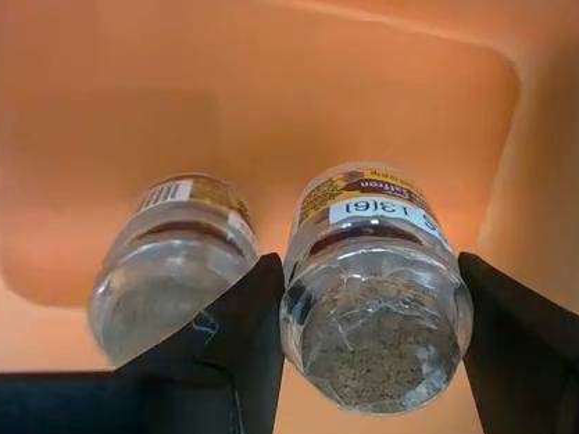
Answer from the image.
The surface at (x=506, y=409) — depth? Use inches. Return JSON.
Answer:
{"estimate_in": 2.9}
How far away from the viewer does the small grey round jar at (x=371, y=308) sit? Use inches. Return JSON.
Answer:
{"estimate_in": 3.3}
Which is closest to the camera between the surface at (x=53, y=352) and the surface at (x=258, y=54)? Return JSON.
Answer:
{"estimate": "surface at (x=258, y=54)"}
Can you see whether the surface at (x=34, y=36) or the surface at (x=399, y=377) is farther from the camera? Return JSON.
Answer:
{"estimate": "surface at (x=34, y=36)"}
